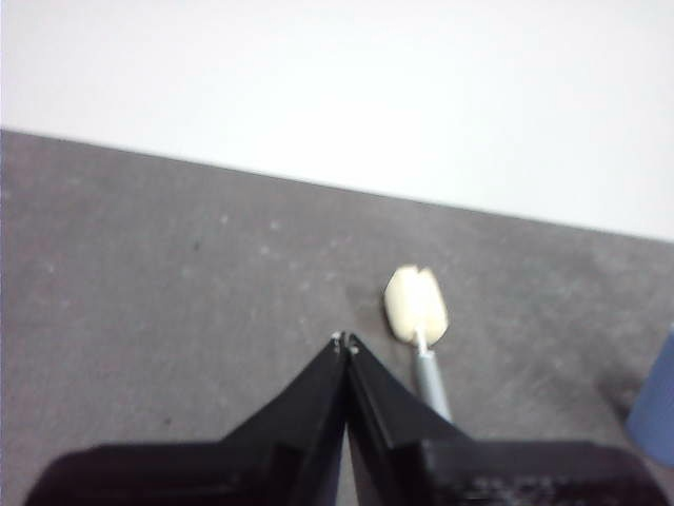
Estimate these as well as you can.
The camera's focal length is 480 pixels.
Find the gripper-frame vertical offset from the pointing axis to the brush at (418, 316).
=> Down 5.6 in
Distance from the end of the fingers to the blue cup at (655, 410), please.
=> 15.6 in
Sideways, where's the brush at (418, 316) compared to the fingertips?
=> Right 2.8 in
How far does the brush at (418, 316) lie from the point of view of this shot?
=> 17.9 in
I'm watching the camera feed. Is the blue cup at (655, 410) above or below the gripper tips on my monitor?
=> Below
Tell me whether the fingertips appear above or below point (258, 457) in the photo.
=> Above
